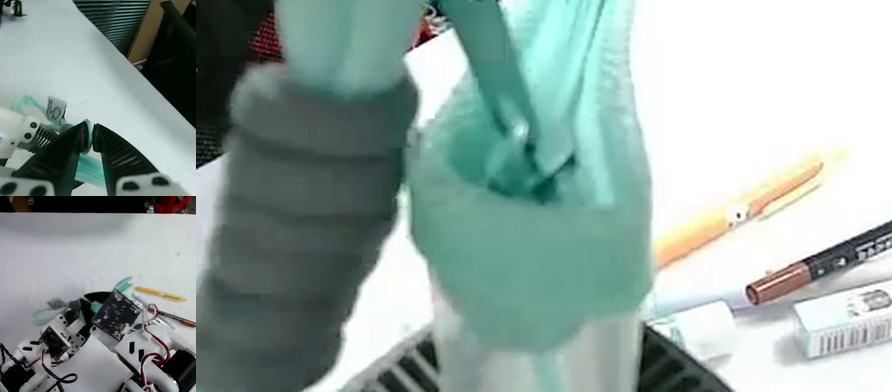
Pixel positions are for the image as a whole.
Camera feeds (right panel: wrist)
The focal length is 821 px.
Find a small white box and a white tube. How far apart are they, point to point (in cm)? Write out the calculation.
Small white box: at (867, 314), depth: about 30.2 cm
White tube: at (694, 334), depth: about 31.1 cm
Difference across the image: about 6.2 cm
Depth difference = 31.1 - 30.2 = 0.9 cm
Straight-line distance = sqrt(difference across the image^2 + depth difference^2) = sqrt(6.2^2 + 0.9^2) = 6.3 cm
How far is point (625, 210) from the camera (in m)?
0.083
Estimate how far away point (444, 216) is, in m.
0.084
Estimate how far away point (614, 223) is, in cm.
8.2
